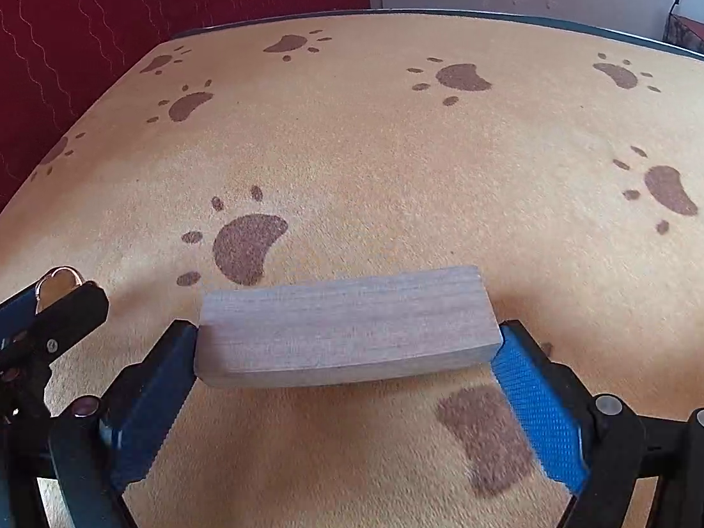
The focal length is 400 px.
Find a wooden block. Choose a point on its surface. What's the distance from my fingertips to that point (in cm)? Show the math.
Where the fingertips would meet: pixel (351, 324), depth ~ 12.9 cm
Wooden block: pixel (415, 322), depth ~ 11.1 cm
Ahead = object depth - fingertip depth = 11.1 - 12.9 = -1.8 cm
Right of the fingertips ~ 1.8 cm
Down from the fingertips ~ -0.5 cm
Total distance = sqrt(ahead**2 + right**2 + down**2) = sqrt((-1.8)**2 + 1.8**2 + (-0.5)**2) = 2.6 cm
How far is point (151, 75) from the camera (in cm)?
37.1
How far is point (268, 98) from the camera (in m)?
0.29
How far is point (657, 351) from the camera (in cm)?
12.4
